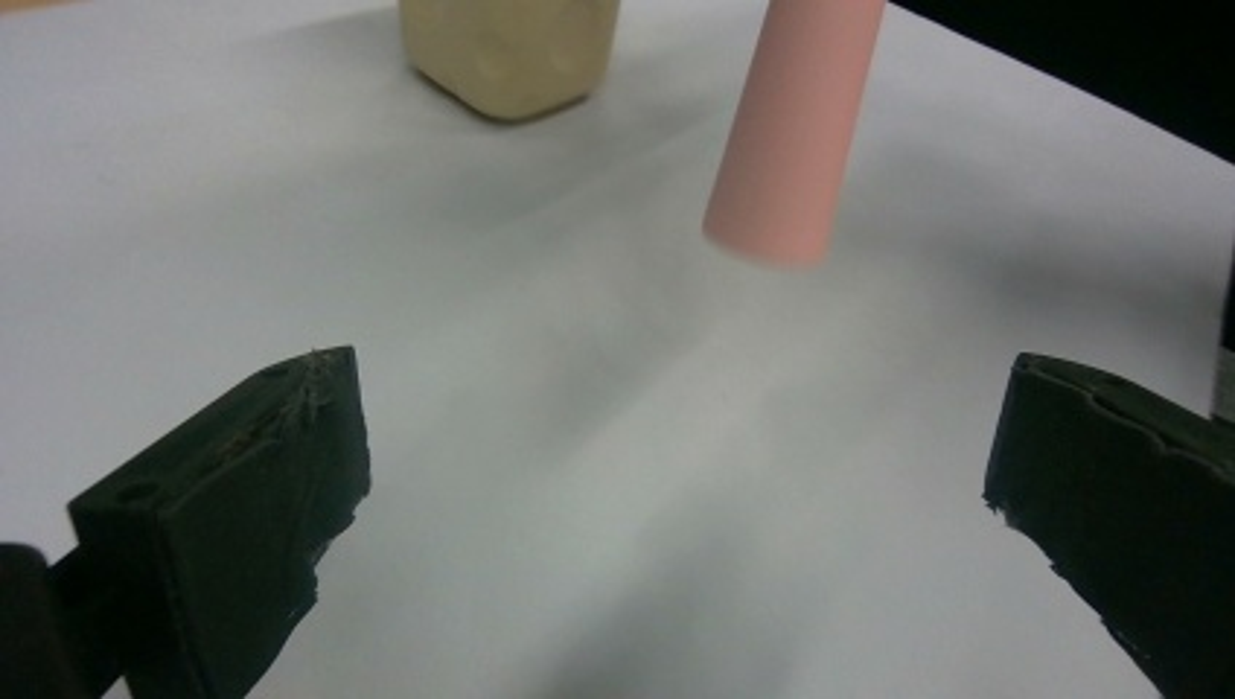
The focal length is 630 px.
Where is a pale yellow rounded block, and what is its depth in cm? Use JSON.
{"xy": [511, 50], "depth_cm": 26.3}
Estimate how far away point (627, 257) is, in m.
0.254
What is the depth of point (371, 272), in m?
0.224
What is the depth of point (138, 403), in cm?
17.6
